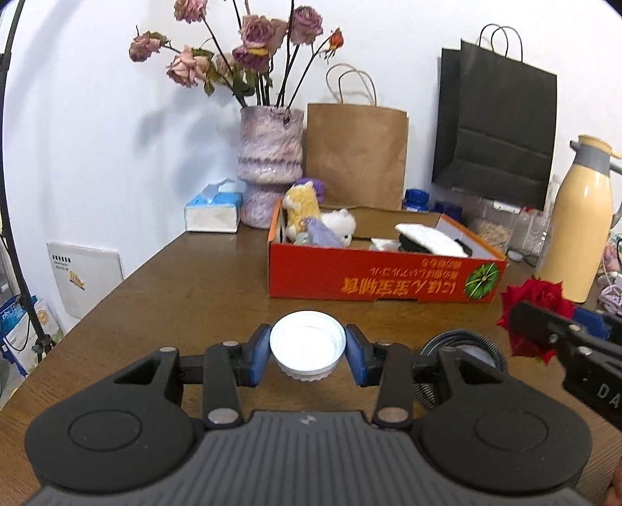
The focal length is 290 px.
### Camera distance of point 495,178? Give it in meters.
0.476 meters

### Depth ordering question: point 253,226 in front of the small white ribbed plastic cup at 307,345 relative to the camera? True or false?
False

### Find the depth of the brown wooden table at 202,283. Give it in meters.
0.358 meters

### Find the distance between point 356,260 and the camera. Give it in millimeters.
320 millimeters

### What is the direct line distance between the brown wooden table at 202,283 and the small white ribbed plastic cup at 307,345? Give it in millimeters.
266 millimeters

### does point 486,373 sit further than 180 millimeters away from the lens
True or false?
False

